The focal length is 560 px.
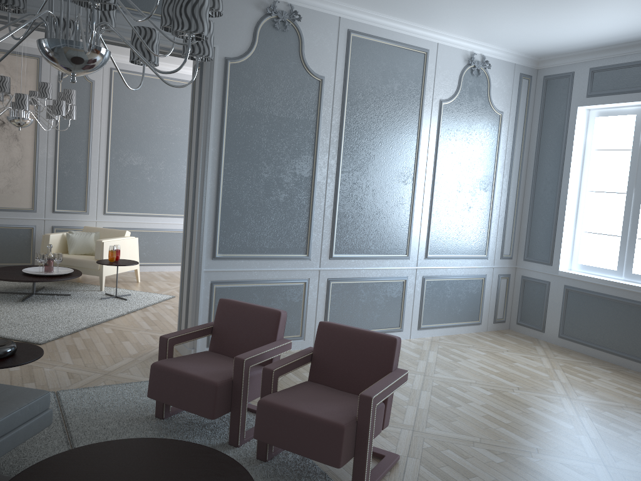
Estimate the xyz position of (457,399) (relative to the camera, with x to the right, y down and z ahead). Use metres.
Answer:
(0.91, 1.12, 3.68)

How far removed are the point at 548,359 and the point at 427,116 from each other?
7.73ft

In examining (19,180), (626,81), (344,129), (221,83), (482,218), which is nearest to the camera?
(221,83)

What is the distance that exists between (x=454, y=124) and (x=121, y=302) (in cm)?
367

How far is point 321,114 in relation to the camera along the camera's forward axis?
14.3 ft

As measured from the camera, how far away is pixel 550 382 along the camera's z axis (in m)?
4.19

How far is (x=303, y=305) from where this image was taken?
14.7 ft

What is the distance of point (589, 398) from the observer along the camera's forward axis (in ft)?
12.8

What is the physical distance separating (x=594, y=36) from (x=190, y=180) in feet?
11.5

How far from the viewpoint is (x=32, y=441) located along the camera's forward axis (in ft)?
8.74

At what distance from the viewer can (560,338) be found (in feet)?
17.3

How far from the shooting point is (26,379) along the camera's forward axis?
3.45 metres

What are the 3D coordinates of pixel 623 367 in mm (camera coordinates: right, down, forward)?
(2571, 1165, 4716)

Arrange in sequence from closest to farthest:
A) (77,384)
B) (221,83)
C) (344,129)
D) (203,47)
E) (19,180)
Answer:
(203,47)
(77,384)
(221,83)
(344,129)
(19,180)

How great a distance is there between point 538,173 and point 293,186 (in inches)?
105

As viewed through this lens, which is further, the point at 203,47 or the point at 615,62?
the point at 615,62

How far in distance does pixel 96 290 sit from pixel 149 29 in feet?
14.3

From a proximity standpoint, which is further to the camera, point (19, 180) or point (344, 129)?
point (19, 180)

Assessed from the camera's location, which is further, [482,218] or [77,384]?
[482,218]

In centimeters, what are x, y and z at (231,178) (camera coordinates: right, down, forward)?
(-64, -38, 404)

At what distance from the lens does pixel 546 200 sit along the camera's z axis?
17.8 ft

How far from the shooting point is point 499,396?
381 centimetres

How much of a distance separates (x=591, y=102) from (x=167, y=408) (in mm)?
4426
